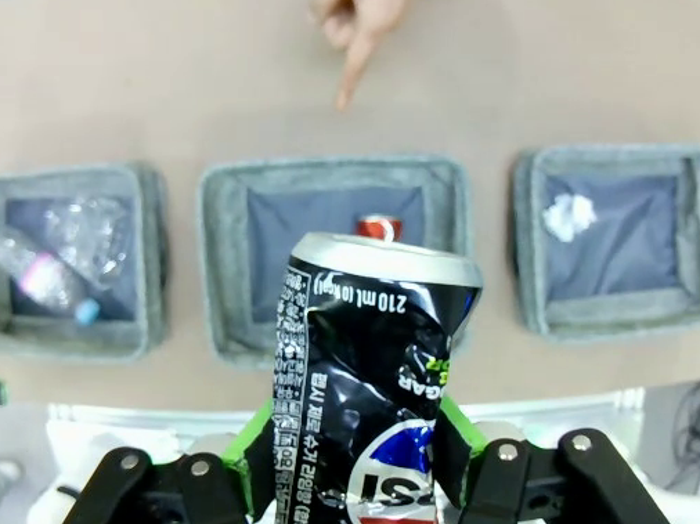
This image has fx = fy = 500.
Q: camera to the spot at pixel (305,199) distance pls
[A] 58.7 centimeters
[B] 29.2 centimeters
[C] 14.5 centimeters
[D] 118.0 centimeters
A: A
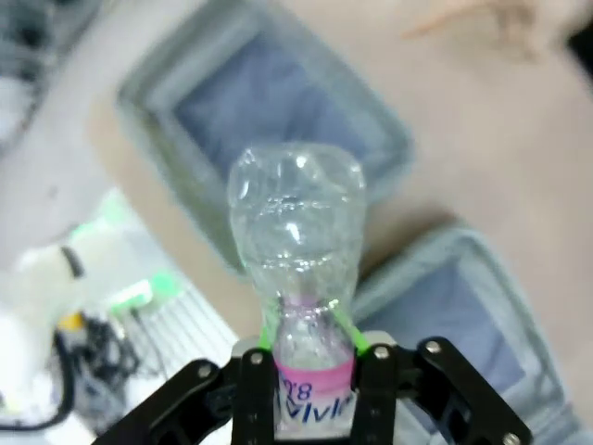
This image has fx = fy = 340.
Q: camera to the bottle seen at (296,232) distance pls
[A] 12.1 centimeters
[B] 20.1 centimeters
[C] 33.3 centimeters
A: A
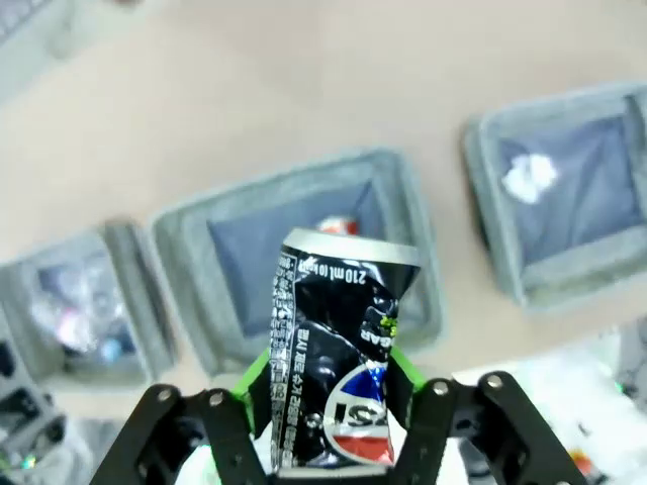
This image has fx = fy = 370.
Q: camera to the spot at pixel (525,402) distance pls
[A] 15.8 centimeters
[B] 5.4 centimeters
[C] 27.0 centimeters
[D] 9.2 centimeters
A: D
